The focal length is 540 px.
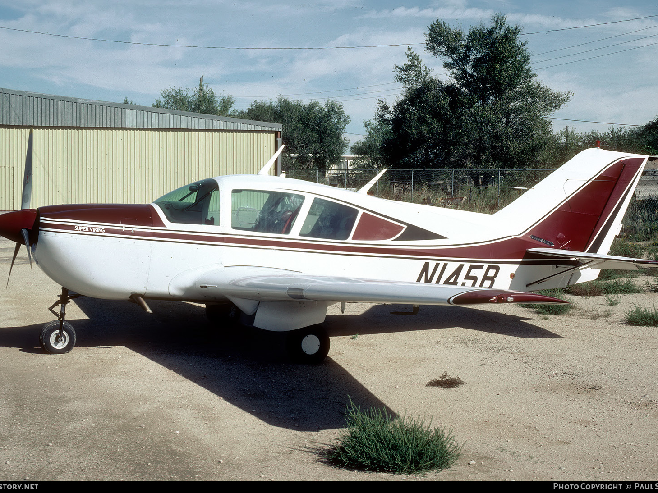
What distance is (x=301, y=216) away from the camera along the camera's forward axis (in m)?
6.32

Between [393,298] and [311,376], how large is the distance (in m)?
1.52

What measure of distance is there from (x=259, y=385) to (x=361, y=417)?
1659mm

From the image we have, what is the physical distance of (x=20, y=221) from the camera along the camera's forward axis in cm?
567

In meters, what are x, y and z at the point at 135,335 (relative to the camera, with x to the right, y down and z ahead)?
(-2.54, 1.17, 7.03)

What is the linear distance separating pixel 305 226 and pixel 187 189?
1547mm

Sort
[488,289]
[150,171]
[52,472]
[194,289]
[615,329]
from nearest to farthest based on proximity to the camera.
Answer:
1. [52,472]
2. [488,289]
3. [194,289]
4. [615,329]
5. [150,171]

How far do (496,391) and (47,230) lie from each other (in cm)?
489

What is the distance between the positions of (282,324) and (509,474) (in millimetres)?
2920

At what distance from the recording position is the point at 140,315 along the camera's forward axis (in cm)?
814

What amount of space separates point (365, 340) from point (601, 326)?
3.47 metres

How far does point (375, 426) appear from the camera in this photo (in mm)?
3806

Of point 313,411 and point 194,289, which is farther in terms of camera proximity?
point 194,289

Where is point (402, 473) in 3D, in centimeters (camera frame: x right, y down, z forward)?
(49, 152, 359)

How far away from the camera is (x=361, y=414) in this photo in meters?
4.17

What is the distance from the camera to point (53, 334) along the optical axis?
238 inches

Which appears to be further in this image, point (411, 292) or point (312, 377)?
point (312, 377)

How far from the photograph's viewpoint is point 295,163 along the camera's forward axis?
163 feet

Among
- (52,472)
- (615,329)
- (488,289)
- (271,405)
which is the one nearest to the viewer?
(52,472)

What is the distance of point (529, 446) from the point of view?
398 cm

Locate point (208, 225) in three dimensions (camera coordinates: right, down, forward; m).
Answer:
(-1.37, -0.23, 6.12)

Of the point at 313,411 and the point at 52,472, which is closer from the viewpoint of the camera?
the point at 52,472

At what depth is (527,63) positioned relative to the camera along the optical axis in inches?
1243
